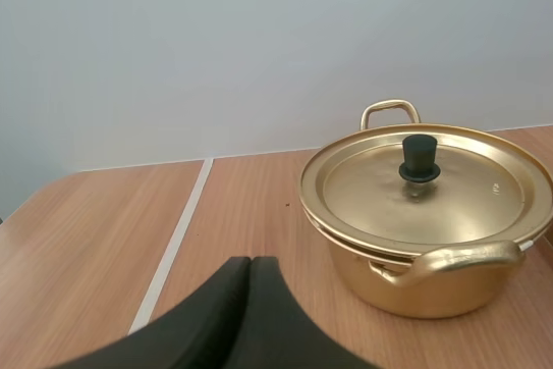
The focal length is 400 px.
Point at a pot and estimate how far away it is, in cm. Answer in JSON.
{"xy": [430, 217], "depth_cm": 24.2}
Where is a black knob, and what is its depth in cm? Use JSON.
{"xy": [420, 158], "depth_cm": 26.3}
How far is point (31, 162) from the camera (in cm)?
52.6
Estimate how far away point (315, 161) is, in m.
0.32
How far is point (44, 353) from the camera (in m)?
0.28
